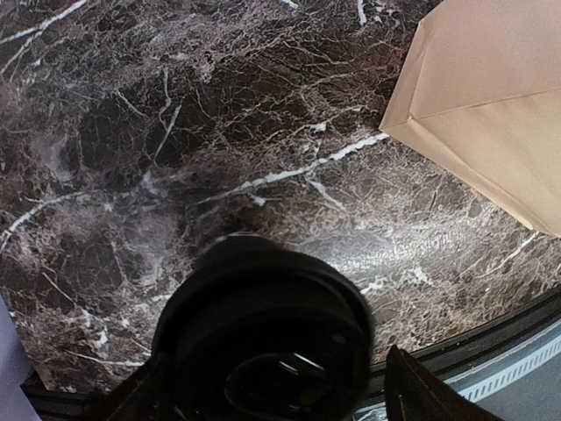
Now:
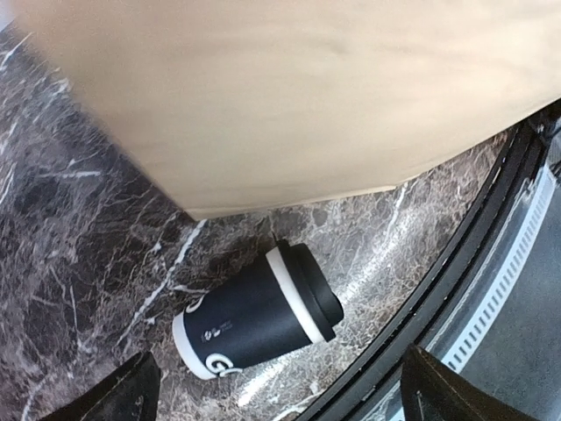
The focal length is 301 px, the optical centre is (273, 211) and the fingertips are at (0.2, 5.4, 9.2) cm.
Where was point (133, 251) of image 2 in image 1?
[290, 113]
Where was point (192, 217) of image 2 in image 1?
[378, 124]
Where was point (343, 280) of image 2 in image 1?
[453, 277]
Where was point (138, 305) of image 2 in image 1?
[255, 175]
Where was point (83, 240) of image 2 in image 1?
[232, 64]
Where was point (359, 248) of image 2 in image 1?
[480, 259]
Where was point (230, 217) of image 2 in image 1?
[410, 151]
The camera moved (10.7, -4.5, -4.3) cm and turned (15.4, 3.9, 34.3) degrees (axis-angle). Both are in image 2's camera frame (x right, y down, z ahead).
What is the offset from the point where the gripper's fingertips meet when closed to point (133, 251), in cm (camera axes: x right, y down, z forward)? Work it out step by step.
Match in image 1: (290, 113)
Lens distortion: too large to triangulate
Estimated depth ≈ 26.8 cm
Right of the camera ≈ -13.5 cm
Down from the camera ≈ 3.8 cm
Offset = (right, down, depth) - fingertips = (-13.5, 3.8, 26.8) - (0.2, 5.4, 9.2) = (-13.7, -1.6, 17.6) cm
Is that point where the fingertips would close? no
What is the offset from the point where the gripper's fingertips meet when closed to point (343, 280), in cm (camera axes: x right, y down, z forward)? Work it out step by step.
Match in image 1: (453, 277)
Lens distortion: too large to triangulate
Estimated depth ≈ 28.3 cm
Right of the camera ≈ 6.8 cm
Down from the camera ≈ 6.7 cm
Offset = (right, down, depth) - fingertips = (6.8, 6.7, 28.3) - (0.2, 5.4, 9.2) = (6.6, 1.3, 19.1) cm
Is that point where the fingertips would close? no
